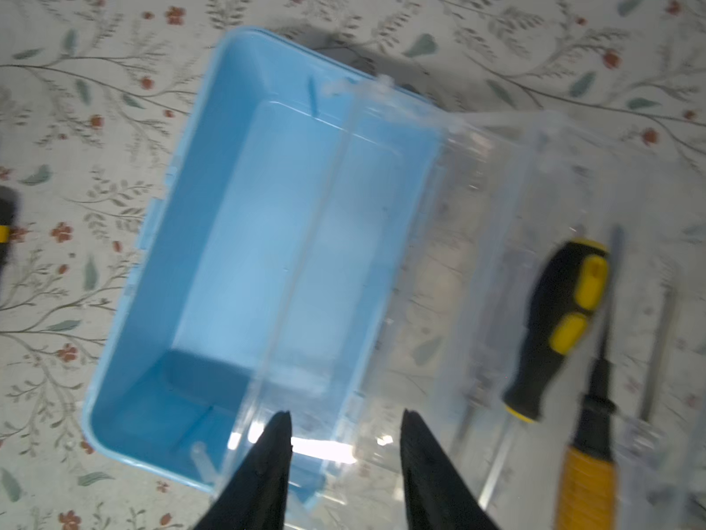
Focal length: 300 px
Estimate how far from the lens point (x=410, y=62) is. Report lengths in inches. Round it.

Approximately 10 inches

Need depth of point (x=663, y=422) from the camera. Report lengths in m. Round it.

Approximately 0.27 meters

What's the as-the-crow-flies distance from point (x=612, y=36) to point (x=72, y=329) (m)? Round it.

Approximately 0.53 meters

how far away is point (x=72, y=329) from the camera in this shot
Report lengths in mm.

Approximately 250 millimeters

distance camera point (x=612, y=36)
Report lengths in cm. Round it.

Approximately 27 centimeters

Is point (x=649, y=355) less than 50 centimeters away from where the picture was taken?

Yes

